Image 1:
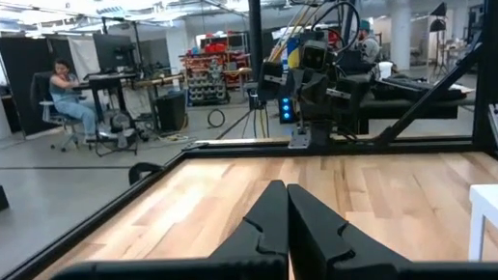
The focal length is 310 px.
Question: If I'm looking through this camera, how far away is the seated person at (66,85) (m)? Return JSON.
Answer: {"value_m": 4.05}

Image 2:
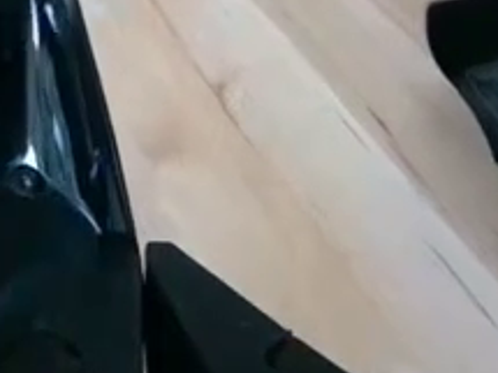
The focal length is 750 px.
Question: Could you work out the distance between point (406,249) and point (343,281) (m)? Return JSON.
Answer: {"value_m": 0.03}

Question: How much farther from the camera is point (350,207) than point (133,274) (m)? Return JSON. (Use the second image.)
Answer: {"value_m": 0.25}

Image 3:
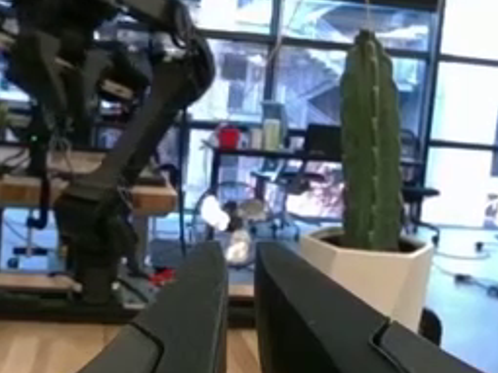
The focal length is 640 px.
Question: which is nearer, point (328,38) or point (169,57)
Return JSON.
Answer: {"value": "point (169,57)"}

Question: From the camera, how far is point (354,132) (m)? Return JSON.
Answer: {"value_m": 0.70}

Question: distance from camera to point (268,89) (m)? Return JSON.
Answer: {"value_m": 4.74}

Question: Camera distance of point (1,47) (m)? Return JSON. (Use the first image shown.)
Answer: {"value_m": 4.20}

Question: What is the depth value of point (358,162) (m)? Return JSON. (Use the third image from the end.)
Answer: {"value_m": 0.60}

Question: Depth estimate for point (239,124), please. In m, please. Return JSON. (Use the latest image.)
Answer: {"value_m": 4.68}

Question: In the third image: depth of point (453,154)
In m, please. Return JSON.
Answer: {"value_m": 5.04}

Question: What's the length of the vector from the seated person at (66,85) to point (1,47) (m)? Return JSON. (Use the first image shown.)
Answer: {"value_m": 1.07}

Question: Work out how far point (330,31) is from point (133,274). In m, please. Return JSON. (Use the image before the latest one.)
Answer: {"value_m": 0.31}

